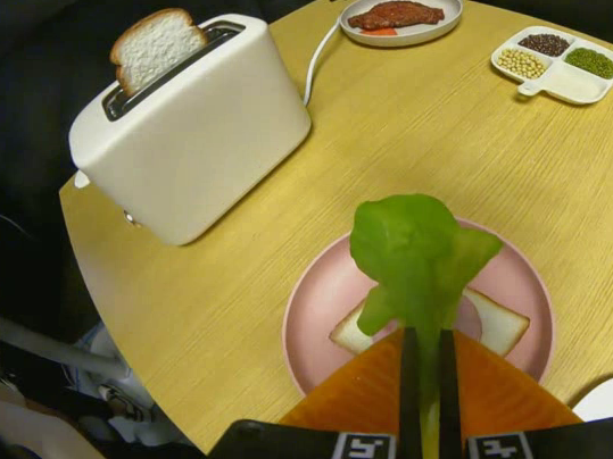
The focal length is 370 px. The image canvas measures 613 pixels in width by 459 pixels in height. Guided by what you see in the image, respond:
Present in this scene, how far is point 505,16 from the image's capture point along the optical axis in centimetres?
45.7

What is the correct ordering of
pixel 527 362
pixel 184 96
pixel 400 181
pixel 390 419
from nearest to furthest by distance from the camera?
pixel 390 419 < pixel 527 362 < pixel 184 96 < pixel 400 181

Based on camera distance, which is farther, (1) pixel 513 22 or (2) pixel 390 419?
(1) pixel 513 22

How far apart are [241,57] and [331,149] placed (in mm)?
166

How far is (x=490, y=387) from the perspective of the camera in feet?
0.316

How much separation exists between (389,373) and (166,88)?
280 mm

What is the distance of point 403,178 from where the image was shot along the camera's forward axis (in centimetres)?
36.0

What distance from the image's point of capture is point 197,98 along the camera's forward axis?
0.288 meters

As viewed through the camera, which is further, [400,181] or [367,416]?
[400,181]

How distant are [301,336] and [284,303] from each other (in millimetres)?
52

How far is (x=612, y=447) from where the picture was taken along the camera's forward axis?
0.047 metres

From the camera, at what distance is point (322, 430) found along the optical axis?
87 millimetres

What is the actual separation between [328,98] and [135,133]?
280 millimetres

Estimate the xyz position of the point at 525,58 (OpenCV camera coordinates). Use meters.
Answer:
(0.266, -0.254, 0.367)

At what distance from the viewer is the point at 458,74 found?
415 mm

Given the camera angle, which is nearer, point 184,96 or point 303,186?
point 184,96

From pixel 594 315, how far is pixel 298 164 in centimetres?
34.5

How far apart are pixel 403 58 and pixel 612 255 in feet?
1.337

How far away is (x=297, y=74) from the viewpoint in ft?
1.688

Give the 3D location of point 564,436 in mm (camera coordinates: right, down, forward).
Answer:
(51, 57, 57)

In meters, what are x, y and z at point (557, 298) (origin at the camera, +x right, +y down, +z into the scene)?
(0.195, 0.070, 0.246)

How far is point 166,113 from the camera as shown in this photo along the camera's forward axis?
0.910ft

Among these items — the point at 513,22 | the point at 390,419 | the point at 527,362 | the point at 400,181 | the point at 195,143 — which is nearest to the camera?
the point at 390,419
